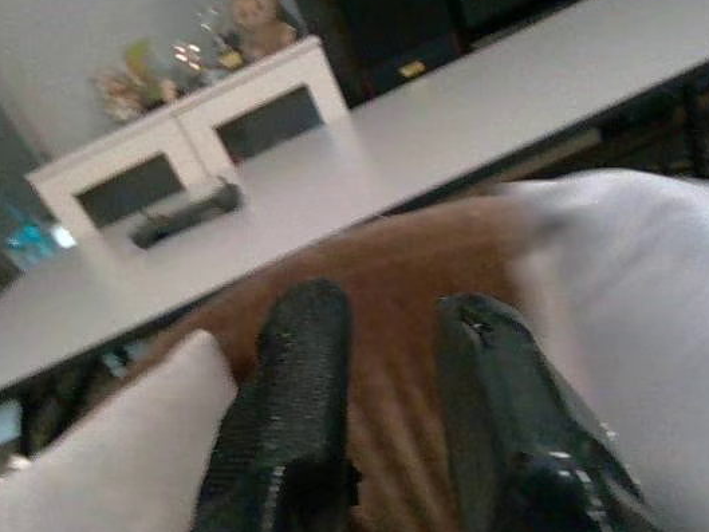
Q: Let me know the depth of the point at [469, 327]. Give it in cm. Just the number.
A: 8
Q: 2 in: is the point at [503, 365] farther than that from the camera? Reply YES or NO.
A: YES
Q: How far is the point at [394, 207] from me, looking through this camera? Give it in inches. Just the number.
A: 25
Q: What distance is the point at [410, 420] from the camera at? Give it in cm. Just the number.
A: 50
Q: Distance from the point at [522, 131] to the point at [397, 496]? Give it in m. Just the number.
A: 0.44
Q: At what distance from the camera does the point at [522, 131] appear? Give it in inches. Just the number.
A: 27
